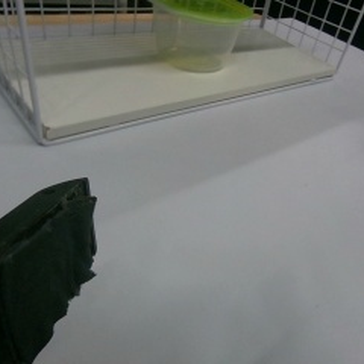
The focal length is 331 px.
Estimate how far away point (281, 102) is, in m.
0.38
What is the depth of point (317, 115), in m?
0.37
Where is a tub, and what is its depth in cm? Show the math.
Location: (199, 33)
Opposite edges: (156, 36), (237, 36)
Size in the image = 237 - 156 = 81 px
Physical size ≈ 8.2 cm
Distance = focal length * physical size / size in the image = 331 * 8.2 / 81 = 33.5 cm
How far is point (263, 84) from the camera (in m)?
0.37
